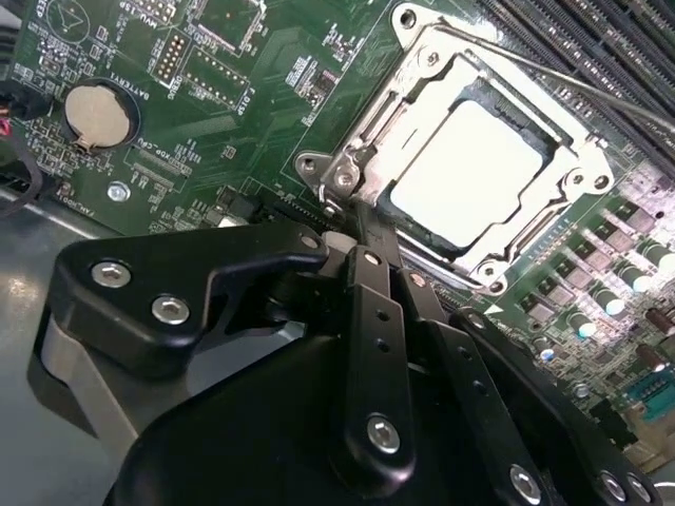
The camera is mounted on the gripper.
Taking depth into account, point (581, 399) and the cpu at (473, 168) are 0.151 meters apart.
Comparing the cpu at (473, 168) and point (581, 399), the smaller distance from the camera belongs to the cpu at (473, 168).
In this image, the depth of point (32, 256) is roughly 0.154 meters.
